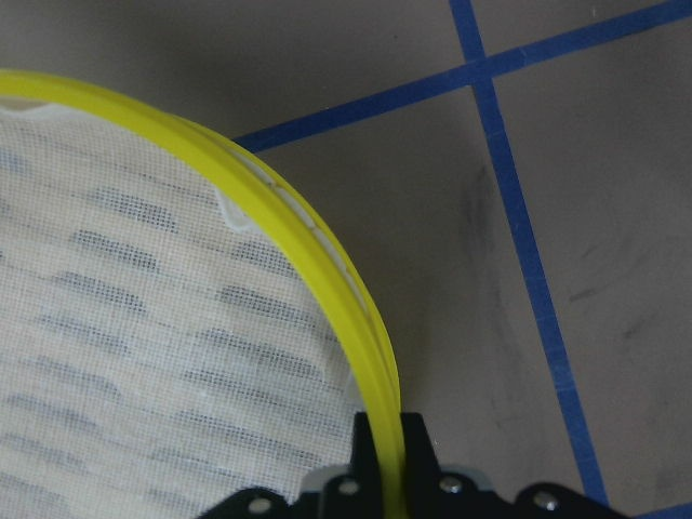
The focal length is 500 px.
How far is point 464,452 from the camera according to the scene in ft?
0.818

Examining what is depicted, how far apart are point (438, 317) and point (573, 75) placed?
0.132m

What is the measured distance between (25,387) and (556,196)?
0.754ft

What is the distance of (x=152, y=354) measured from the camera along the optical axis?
0.520 feet

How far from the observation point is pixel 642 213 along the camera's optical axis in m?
0.237

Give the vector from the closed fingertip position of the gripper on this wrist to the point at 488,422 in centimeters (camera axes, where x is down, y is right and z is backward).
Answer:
(2.2, 5.6, -8.8)

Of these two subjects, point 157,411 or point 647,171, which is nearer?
point 157,411

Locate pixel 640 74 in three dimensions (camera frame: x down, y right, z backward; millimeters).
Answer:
(-85, 135, -233)

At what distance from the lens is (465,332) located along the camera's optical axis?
0.246m

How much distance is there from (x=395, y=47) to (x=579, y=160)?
0.103m

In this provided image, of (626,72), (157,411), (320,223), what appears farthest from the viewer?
(626,72)

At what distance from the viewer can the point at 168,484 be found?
0.536 ft

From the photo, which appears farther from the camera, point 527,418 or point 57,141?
point 527,418

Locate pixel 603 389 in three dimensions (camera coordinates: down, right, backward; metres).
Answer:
(0.065, 0.122, -0.243)

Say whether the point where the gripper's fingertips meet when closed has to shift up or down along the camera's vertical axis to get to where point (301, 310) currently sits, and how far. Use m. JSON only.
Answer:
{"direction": "up", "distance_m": 0.044}

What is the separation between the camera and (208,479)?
16.1cm

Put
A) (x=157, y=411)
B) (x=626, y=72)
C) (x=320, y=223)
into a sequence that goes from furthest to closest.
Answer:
(x=626, y=72), (x=157, y=411), (x=320, y=223)

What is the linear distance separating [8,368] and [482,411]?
0.201 metres

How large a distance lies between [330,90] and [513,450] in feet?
0.652

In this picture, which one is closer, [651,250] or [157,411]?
[157,411]

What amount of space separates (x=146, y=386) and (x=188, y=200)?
0.203ft

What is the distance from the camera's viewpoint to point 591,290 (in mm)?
241

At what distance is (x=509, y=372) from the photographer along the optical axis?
0.246 meters

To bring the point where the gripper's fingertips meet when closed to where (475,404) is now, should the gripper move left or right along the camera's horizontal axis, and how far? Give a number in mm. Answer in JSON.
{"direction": "right", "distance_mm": 50}

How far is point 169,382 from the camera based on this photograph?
6.27 inches

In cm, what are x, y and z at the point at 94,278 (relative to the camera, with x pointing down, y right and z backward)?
(0.7, -8.1, -15.7)

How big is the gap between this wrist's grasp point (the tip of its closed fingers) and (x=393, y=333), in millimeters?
91
